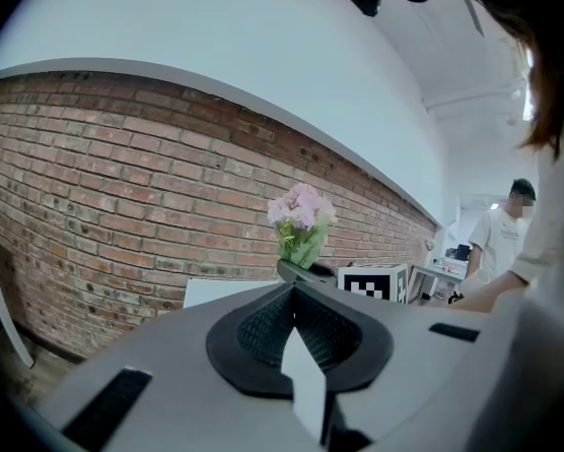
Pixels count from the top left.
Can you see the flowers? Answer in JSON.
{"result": true}

